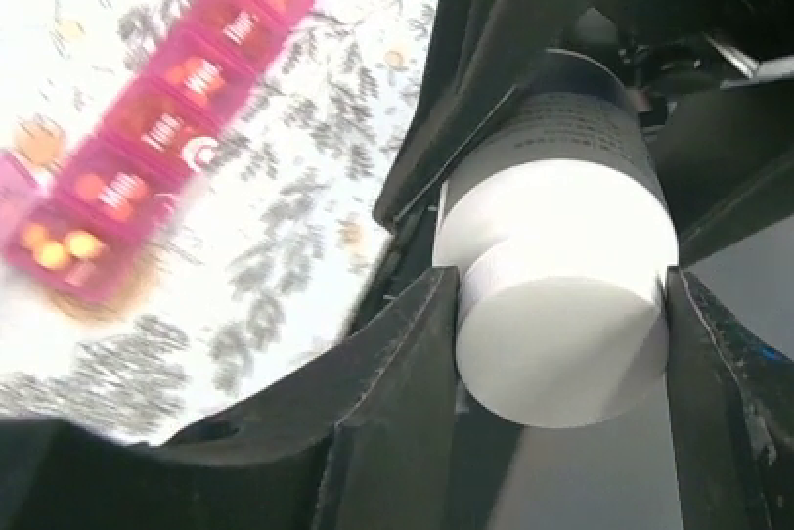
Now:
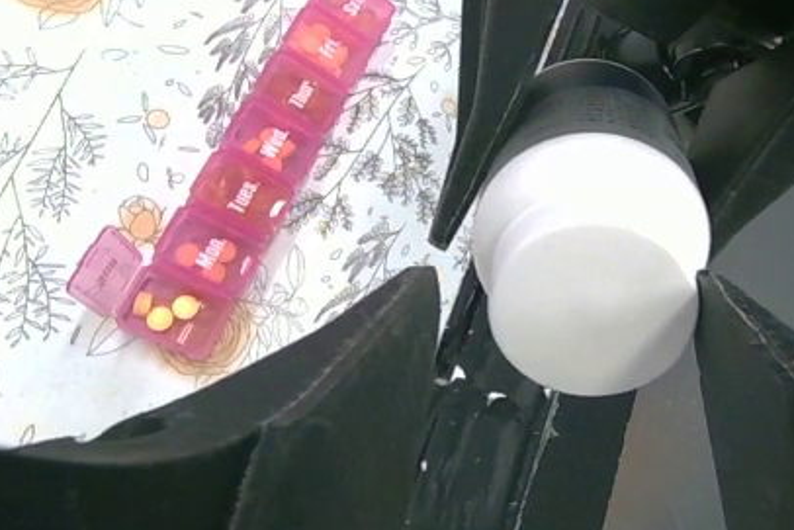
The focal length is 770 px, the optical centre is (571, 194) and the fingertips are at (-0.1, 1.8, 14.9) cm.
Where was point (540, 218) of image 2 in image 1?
[528, 252]
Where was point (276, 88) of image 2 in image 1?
[211, 16]
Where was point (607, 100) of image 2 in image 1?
[596, 117]
